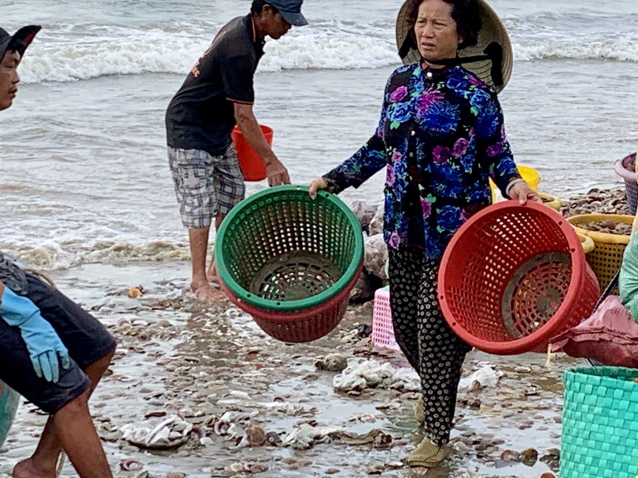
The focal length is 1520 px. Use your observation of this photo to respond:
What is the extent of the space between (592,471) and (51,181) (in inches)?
357

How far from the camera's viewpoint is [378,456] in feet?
20.9

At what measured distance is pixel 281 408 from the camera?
22.9ft

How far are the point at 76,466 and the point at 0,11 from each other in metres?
21.0

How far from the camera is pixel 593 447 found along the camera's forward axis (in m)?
3.60

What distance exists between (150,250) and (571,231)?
15.8ft

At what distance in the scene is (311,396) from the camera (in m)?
7.19

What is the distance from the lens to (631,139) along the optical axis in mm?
14366

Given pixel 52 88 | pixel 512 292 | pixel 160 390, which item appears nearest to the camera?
pixel 512 292

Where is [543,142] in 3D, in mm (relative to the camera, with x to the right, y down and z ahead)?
(2098, -905, 14177)

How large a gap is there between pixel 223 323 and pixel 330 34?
14.5 m

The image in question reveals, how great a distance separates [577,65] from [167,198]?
395 inches

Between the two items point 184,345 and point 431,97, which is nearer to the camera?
point 431,97

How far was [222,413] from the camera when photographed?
6.90 m

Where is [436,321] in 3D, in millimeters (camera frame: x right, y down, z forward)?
(465, 326, 5996)

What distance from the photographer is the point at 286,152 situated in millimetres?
13219

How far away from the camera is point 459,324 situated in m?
5.72

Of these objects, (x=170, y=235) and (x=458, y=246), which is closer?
(x=458, y=246)

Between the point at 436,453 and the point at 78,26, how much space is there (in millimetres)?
17573

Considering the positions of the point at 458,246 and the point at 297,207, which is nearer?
the point at 458,246

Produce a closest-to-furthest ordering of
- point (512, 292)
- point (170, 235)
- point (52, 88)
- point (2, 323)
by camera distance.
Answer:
point (2, 323) → point (512, 292) → point (170, 235) → point (52, 88)

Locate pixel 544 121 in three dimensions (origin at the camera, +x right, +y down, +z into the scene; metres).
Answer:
(2.30, -1.20, 15.42)

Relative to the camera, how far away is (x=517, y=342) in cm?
537
